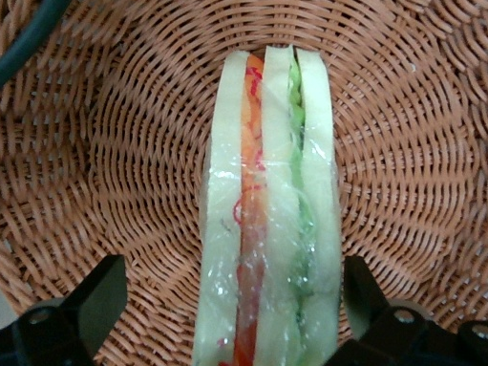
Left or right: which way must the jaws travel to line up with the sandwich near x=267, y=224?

Right

